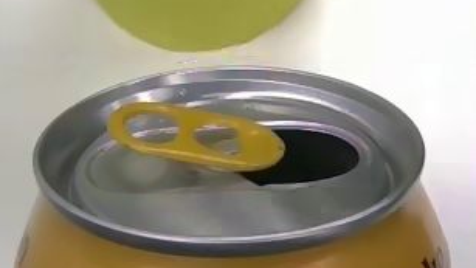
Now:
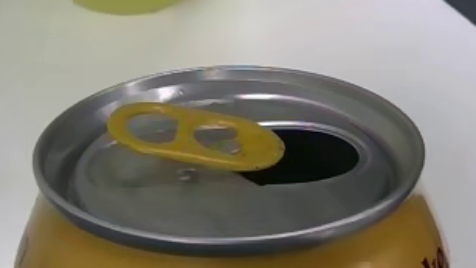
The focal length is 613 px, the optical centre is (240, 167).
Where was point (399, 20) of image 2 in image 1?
out of view
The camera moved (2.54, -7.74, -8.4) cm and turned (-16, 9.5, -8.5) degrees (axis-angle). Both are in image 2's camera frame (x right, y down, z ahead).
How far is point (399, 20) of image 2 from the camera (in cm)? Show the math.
Match in image 1: out of view, so can't triangulate
Estimated depth ≈ 44.8 cm
